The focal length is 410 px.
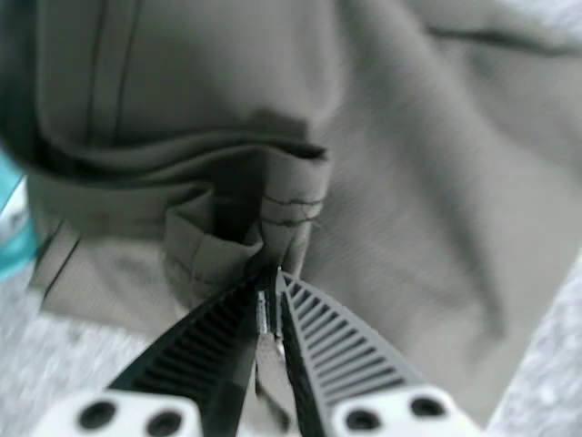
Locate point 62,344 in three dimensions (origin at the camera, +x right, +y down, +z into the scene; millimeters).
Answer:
(-89, 48, 160)

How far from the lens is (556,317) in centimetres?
16.0

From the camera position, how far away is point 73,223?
134 millimetres

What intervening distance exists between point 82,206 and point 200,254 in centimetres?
4.1

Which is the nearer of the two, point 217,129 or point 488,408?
point 217,129

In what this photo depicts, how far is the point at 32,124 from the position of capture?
0.13 meters

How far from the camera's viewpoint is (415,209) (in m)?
0.14

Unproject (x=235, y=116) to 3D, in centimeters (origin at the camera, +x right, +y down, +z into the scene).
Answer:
(-1.7, -3.1, 12.6)

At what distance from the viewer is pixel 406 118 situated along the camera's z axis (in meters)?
0.13

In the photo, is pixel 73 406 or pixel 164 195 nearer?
pixel 73 406

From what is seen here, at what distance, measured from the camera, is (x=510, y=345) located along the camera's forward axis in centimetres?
15.8

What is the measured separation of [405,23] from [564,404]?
0.545 ft

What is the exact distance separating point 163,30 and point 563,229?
14.6 centimetres

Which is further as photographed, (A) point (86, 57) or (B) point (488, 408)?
(B) point (488, 408)

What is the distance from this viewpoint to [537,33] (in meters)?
0.13

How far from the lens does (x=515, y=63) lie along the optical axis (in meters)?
0.13

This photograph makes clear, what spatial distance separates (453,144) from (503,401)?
114 mm
